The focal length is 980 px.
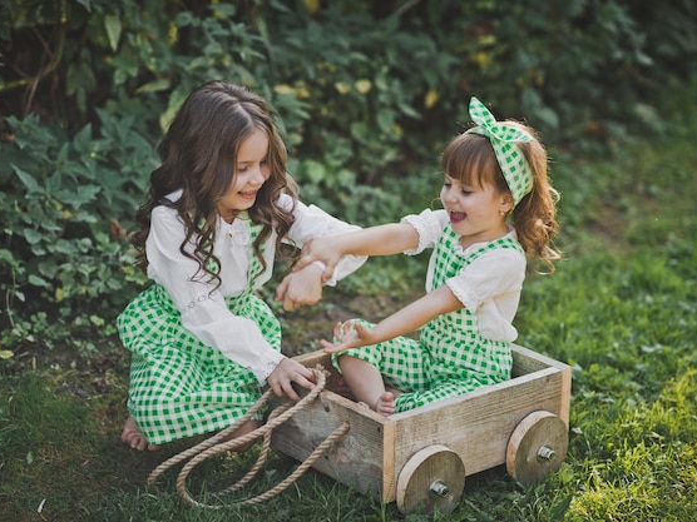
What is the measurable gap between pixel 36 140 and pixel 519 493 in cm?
243

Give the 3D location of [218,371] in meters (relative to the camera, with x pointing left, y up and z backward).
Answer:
(0.44, -0.37, -3.29)

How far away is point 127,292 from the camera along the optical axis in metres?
4.08

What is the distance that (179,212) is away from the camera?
3178 millimetres

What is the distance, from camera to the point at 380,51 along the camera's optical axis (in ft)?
18.7

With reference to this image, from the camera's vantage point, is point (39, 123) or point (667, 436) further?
point (39, 123)

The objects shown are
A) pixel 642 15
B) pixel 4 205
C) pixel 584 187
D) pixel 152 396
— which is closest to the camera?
pixel 152 396

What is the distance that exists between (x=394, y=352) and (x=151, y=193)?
994 mm

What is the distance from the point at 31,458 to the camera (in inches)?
127

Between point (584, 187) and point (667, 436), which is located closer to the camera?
point (667, 436)

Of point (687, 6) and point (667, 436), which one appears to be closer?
point (667, 436)

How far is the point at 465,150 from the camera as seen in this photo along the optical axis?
308 cm

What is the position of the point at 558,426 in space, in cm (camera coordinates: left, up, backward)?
(-69, -54, -321)

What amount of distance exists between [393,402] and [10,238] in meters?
1.86

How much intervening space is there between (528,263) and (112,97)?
228cm

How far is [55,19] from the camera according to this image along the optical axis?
424 cm

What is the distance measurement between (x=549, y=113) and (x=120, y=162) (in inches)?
125

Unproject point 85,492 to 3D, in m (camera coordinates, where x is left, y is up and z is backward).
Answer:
(0.84, -0.74, -3.12)

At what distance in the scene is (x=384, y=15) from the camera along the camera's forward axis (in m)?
6.18

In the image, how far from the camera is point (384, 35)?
18.4 ft

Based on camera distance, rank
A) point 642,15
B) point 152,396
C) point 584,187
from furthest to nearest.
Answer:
point 642,15
point 584,187
point 152,396

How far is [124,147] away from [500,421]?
222 centimetres

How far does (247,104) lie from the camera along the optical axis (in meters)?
3.18
